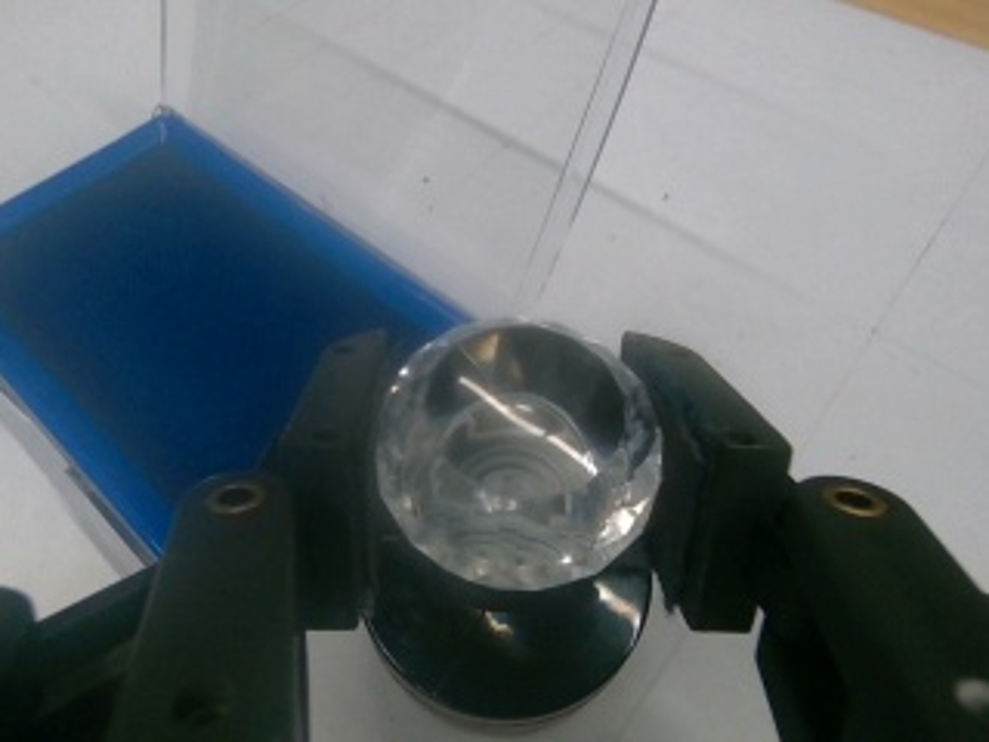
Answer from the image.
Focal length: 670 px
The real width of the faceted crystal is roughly 4 centimeters.
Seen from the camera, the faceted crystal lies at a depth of 8 centimeters.
